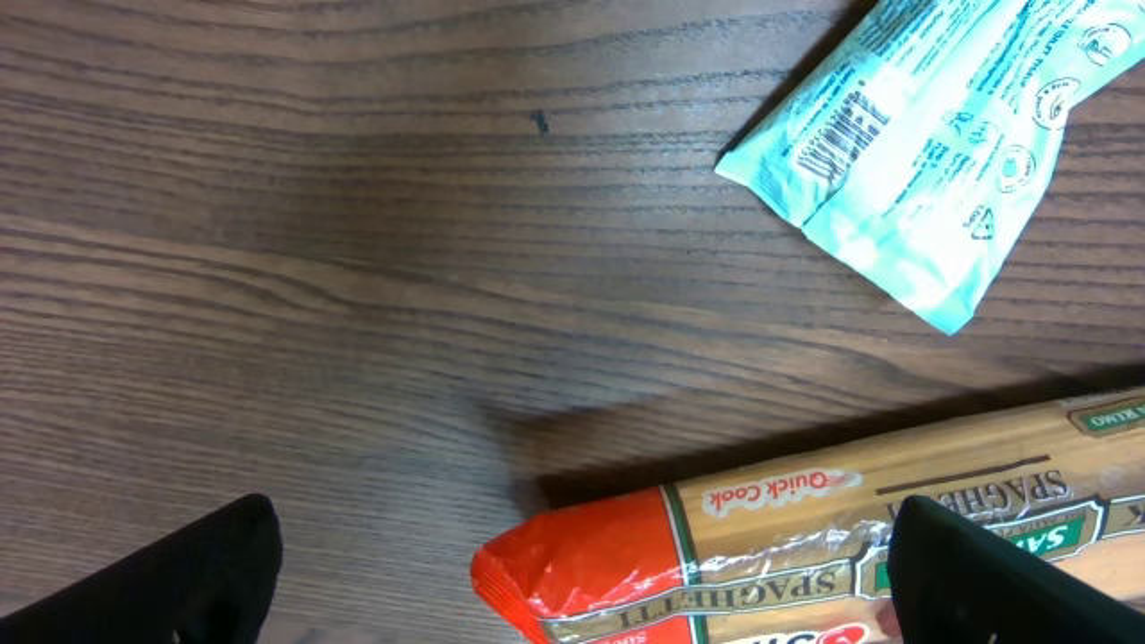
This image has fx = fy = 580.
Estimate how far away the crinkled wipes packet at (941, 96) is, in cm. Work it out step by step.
Physical span ≈ 6.7 cm
Edge pixels: (852, 34), (1050, 172)
Apparent span = √((1050 - 852)² + (172 - 34)²) = 241 px
Depth = focal length × physical span / apparent span = 580 × 6.7 / 241 = 16.1 cm
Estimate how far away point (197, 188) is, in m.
0.189
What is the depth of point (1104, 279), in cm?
19.6
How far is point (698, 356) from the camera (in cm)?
20.6
